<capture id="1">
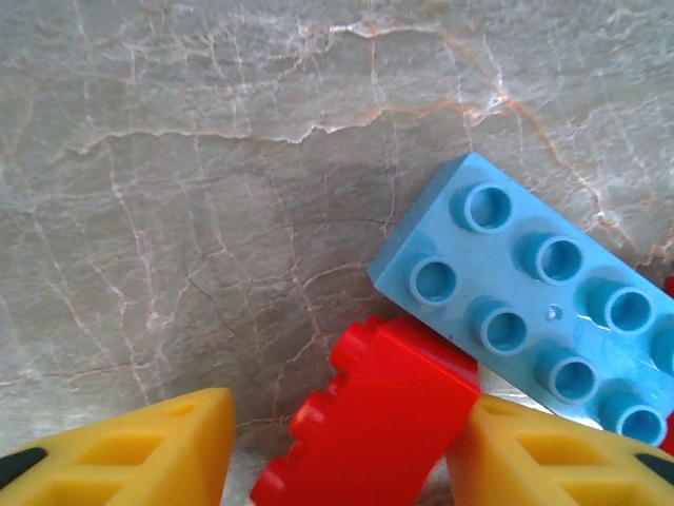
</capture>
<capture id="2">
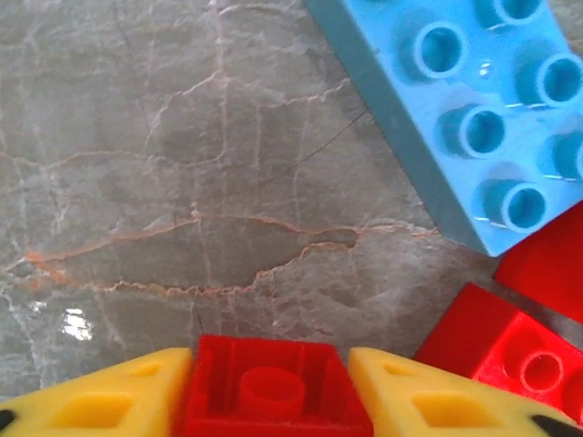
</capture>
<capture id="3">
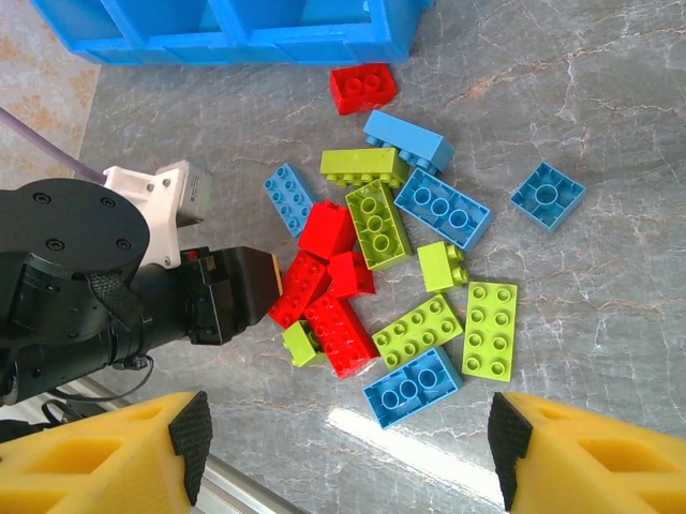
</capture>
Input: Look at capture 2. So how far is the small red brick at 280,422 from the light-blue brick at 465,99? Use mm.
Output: They're about 64 mm apart.
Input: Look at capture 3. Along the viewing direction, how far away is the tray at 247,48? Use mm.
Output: Around 374 mm.
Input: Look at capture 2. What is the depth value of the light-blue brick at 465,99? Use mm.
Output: The camera is 78 mm from the light-blue brick at 465,99.
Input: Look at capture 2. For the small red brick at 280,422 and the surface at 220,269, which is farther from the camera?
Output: Probably the surface at 220,269.
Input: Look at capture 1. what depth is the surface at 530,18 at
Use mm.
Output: Roughly 91 mm from the viewpoint.
